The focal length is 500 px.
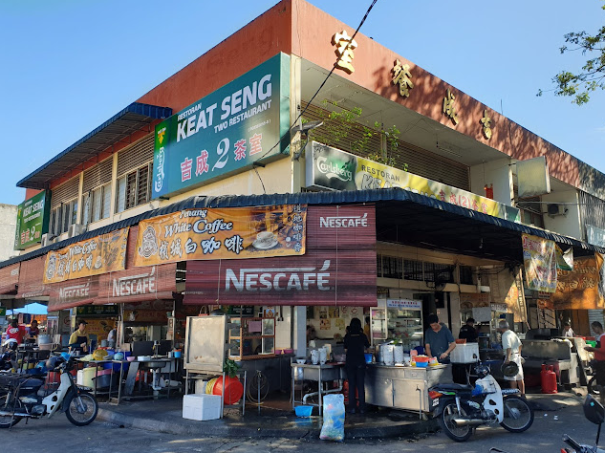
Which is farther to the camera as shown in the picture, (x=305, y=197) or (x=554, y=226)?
(x=554, y=226)

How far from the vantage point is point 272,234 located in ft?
32.5

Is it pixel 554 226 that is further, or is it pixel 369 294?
pixel 554 226

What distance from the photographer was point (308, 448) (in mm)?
7601

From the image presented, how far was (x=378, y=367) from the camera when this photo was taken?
974 centimetres

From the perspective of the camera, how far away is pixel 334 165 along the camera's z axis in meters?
11.9

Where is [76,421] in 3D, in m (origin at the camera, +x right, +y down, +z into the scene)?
(-4.22, 3.66, 9.42)

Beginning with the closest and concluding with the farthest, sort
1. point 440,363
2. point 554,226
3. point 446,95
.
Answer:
point 440,363 → point 446,95 → point 554,226

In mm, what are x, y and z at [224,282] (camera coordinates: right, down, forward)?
(-1554, 1108, 9988)

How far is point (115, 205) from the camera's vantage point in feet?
58.5

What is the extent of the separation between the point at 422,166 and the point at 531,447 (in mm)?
11179

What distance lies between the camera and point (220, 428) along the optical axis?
8683mm

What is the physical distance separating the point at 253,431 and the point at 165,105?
11.0 m

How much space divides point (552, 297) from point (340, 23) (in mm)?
11555

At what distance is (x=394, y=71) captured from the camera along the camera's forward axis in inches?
550

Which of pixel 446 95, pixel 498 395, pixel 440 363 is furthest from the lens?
pixel 446 95

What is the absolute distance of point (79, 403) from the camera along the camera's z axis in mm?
9498

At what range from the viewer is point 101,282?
42.8 ft

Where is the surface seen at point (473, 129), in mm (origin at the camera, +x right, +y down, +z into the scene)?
(5696, -3231, 16732)

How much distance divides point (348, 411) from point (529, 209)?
13.6 metres

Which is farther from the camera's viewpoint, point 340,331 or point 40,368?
point 340,331

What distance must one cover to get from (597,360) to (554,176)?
10.7 m

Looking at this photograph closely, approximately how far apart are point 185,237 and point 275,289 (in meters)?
2.19
